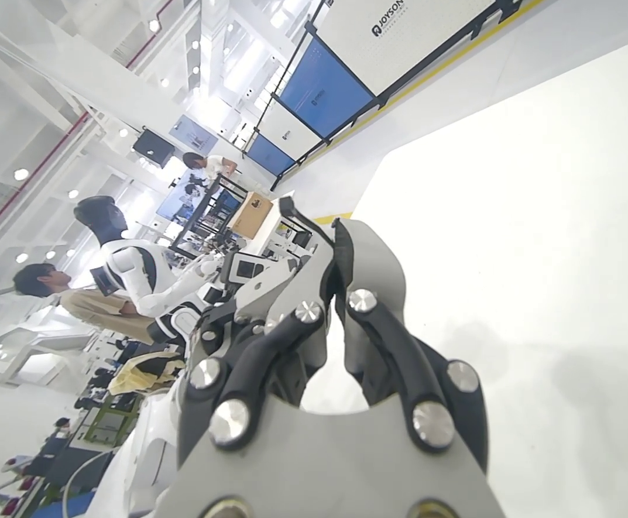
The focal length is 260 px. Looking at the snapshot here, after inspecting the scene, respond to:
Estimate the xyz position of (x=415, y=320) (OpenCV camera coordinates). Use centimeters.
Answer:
(13.5, 8.0, 33.2)

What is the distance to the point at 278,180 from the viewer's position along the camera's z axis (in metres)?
5.067

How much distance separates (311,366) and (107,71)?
183.39 inches

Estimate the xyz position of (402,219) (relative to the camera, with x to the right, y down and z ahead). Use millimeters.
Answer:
(162, -72, 448)

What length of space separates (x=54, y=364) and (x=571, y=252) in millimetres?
4296

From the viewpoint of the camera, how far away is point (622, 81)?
0.698ft

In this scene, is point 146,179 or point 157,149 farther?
point 146,179

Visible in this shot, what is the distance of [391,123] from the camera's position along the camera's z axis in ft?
7.797

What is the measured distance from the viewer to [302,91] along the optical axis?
10.397 ft

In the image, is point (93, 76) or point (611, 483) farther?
point (93, 76)

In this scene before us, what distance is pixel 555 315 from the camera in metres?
0.199

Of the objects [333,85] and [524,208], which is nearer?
[524,208]

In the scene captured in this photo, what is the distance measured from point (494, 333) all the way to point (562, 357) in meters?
0.056

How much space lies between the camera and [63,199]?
469.4cm

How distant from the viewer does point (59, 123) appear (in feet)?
13.092

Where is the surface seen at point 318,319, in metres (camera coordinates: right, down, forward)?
(0.002, 0.019, 0.088)

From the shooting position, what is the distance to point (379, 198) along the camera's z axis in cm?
55.5

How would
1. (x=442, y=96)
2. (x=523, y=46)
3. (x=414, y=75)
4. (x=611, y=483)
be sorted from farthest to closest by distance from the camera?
(x=414, y=75) > (x=442, y=96) > (x=523, y=46) > (x=611, y=483)

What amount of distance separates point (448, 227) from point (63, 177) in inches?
228.95

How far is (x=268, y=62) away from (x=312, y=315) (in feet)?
19.519

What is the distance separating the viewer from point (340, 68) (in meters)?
2.627

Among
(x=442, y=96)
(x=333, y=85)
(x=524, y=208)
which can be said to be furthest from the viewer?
(x=333, y=85)

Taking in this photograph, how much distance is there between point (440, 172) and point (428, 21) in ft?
7.919
